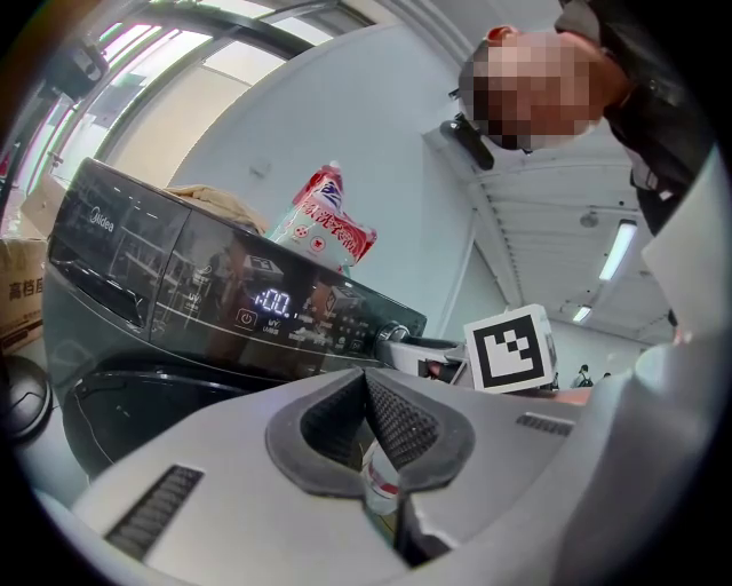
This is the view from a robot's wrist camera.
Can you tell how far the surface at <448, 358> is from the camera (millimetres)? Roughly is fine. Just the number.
148
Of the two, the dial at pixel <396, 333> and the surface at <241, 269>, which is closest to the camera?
surface at <241, 269>
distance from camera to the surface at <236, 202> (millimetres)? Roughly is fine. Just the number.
275
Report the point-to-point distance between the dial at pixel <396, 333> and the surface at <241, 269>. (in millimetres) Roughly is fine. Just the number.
211
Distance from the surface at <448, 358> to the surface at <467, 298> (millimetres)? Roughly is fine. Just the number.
2671
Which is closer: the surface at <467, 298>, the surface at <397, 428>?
surface at <397, 428>
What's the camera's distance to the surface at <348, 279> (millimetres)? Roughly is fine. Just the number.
203
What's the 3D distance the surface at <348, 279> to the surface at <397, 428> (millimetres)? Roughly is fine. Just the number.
158
